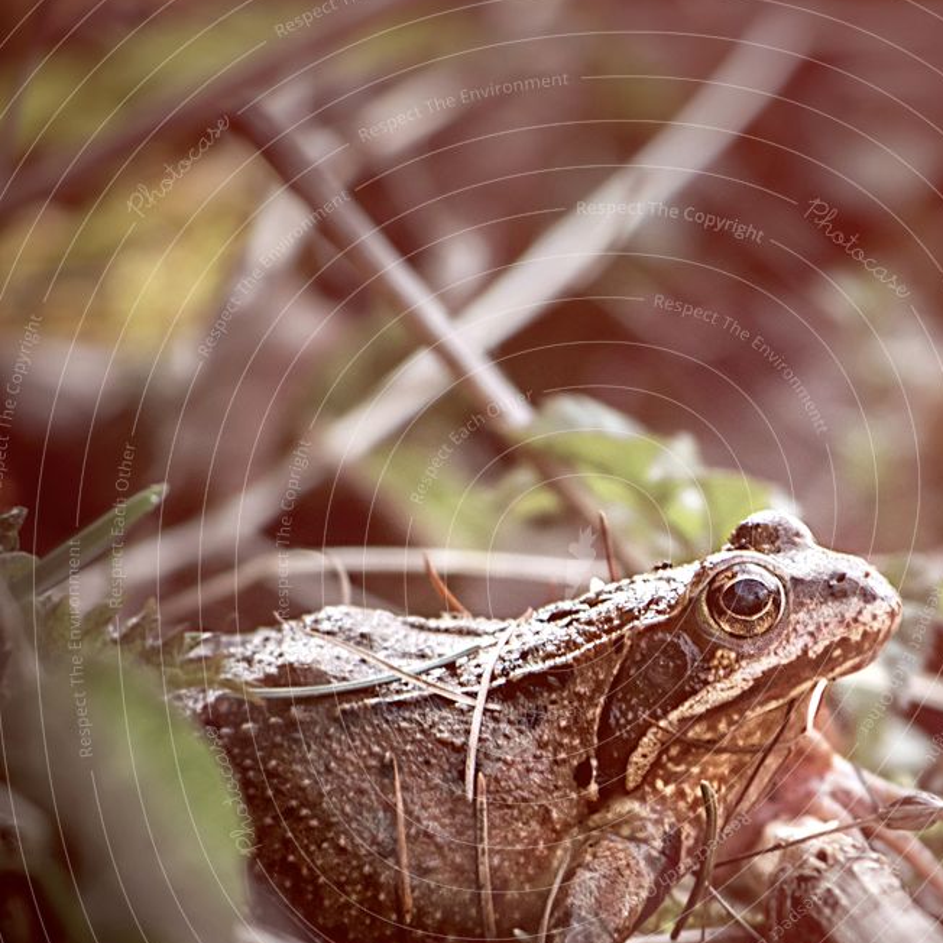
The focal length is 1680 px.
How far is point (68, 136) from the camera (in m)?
0.181
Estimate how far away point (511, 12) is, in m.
0.192
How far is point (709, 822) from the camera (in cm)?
16.0
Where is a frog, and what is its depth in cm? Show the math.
Position in the image: (534, 760)
Edge pixels: (256, 841), (893, 632)
Apparent size = sqrt((893 - 256)**2 + (841 - 632)**2) = 670 px
True size ~ 6.2 cm
Depth = focal length * true size / apparent size = 1680 * 6.2 / 670 = 15.5 cm
